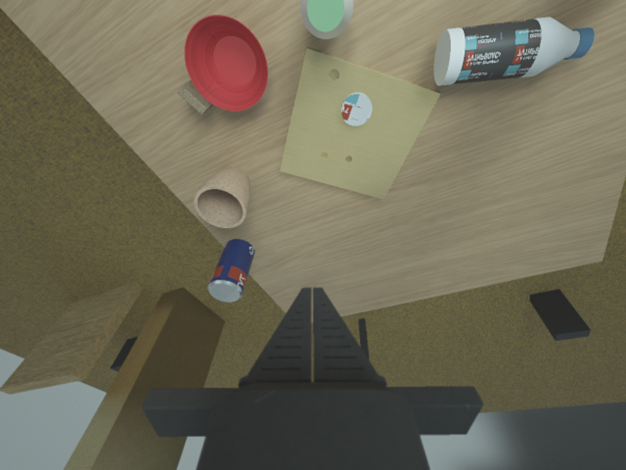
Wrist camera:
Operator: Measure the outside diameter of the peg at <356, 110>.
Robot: approximately 4.4 cm
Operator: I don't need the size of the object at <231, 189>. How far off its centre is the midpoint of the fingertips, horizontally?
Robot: approximately 21.9 cm
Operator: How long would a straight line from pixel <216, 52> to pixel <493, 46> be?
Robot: approximately 33.6 cm
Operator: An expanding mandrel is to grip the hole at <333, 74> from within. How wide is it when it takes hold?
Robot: approximately 1.4 cm
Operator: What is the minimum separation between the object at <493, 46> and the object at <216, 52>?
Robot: approximately 21.3 cm
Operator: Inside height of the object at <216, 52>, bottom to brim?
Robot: approximately 3.9 cm
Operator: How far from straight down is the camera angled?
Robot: approximately 41 deg
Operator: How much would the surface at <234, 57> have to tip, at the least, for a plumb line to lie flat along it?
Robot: approximately 90 deg
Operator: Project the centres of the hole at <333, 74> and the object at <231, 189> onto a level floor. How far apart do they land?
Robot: approximately 24.2 cm
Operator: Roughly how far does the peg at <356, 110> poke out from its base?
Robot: approximately 0.8 cm
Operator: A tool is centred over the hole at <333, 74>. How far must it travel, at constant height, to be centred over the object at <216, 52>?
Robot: approximately 13.5 cm
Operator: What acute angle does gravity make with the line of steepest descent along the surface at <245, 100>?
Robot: approximately 30 deg
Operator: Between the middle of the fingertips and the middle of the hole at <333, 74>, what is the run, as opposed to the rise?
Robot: approximately 2.4 cm
